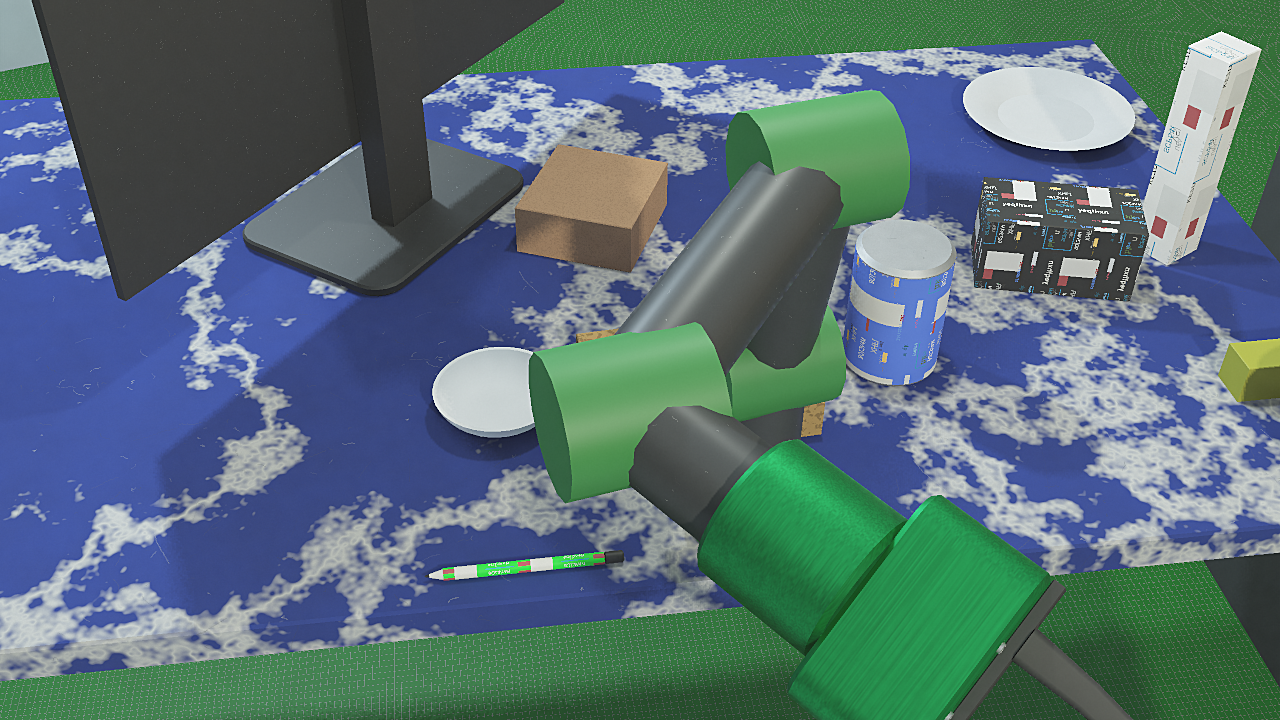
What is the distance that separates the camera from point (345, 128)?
114.7 cm

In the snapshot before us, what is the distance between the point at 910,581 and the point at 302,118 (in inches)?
28.33

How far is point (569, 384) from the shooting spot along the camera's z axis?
0.592 m

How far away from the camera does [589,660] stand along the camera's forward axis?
5.842ft

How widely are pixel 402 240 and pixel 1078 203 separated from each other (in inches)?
22.49

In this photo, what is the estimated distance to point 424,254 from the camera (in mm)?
1178

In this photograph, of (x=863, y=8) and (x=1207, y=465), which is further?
(x=863, y=8)

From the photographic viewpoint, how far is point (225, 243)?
120.5 centimetres

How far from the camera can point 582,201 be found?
117.8cm

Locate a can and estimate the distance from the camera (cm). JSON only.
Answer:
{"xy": [897, 301], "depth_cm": 101.0}

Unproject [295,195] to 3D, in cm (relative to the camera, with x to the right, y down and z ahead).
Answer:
(-31.1, -14.9, 124.7)

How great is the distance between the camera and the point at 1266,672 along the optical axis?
5.827 feet

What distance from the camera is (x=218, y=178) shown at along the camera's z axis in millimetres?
1036

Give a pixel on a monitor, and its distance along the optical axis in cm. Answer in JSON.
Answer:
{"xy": [270, 117], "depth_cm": 106.3}

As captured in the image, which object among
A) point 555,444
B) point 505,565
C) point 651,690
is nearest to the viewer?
point 555,444

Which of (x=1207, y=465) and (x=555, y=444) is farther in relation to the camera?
(x=1207, y=465)

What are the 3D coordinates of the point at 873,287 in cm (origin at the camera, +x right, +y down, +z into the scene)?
(17.1, -5.3, 101.3)

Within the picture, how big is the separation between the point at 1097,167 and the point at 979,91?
153mm

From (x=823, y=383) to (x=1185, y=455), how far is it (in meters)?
0.337
